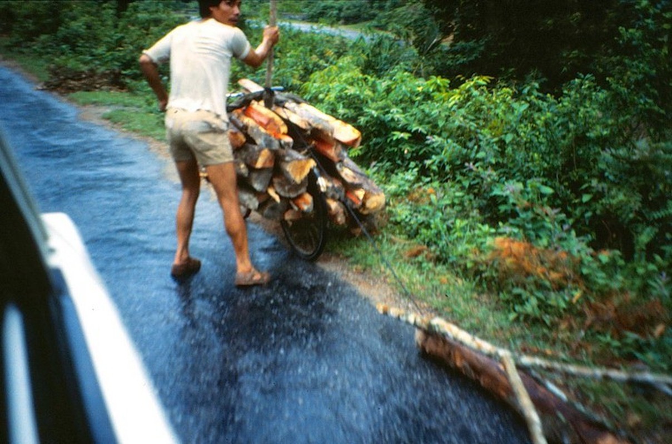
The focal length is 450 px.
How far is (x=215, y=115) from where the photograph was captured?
348cm

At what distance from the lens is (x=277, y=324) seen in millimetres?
3479

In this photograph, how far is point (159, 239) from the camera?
15.5 ft

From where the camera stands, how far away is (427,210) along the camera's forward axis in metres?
4.89

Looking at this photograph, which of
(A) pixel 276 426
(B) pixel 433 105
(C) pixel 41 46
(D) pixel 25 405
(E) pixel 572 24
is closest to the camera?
(D) pixel 25 405

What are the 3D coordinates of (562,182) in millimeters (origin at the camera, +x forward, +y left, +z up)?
(4738, -2398, 421)

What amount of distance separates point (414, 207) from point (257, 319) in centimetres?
235

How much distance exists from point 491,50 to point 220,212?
699cm

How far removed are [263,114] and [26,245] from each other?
3164mm

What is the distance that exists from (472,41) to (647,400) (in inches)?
334

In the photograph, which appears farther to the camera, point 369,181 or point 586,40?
point 586,40

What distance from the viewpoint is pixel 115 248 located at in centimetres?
449

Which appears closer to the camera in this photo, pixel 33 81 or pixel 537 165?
pixel 537 165

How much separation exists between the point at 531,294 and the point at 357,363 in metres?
1.55

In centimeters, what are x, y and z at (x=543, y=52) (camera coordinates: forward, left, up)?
(909, -423, 345)

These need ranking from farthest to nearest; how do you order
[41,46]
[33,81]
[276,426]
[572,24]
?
[41,46] > [33,81] > [572,24] > [276,426]

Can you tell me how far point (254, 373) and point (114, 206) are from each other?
11.2ft

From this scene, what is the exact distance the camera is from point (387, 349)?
327 cm

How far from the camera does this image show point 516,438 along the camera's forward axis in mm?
2561

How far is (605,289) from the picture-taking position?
3361 millimetres

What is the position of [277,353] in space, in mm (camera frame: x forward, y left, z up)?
(3170, 418, -936)

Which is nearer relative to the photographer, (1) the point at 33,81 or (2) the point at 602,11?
(2) the point at 602,11

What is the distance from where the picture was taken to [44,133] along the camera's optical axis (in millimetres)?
7973
